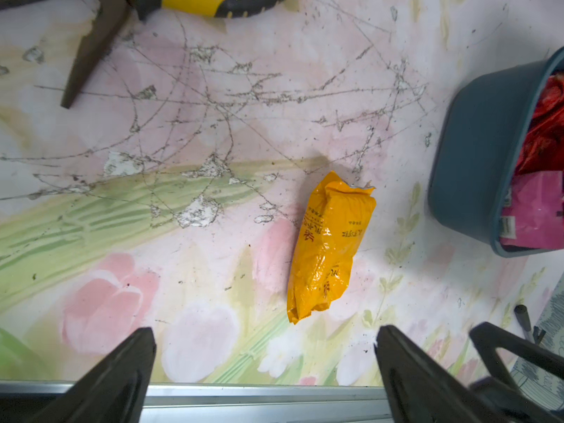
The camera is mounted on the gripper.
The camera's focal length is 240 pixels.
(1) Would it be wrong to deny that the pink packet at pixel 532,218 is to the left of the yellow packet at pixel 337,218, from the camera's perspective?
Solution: No
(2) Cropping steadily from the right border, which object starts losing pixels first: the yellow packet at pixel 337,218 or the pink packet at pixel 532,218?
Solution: The pink packet
